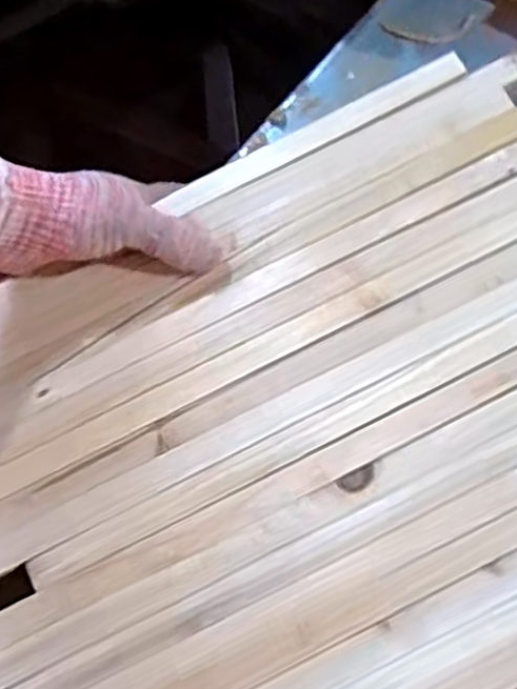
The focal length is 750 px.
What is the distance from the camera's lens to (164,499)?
0.436 meters

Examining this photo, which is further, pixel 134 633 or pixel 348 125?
pixel 348 125

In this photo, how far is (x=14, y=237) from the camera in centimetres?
42.9

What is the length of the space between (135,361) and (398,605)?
199 mm

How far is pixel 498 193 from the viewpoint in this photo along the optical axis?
468 mm

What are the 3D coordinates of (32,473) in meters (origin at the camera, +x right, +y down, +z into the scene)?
(-0.129, 0.072, 0.444)

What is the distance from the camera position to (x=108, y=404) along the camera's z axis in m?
0.451

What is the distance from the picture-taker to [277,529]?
1.404ft

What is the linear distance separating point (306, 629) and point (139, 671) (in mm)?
90

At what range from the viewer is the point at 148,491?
1.436ft

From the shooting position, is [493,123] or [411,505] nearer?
[411,505]

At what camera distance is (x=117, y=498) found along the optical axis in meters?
0.438

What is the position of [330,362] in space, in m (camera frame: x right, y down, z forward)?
(0.043, 0.009, 0.449)

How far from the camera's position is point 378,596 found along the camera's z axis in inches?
16.41

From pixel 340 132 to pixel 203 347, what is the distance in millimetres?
169

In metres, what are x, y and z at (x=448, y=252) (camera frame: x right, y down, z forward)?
(0.117, -0.057, 0.458)

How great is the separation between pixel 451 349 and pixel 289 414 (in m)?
0.103

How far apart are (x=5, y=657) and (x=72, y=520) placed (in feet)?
0.244

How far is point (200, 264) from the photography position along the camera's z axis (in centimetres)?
46.2

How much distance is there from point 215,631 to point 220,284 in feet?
0.634
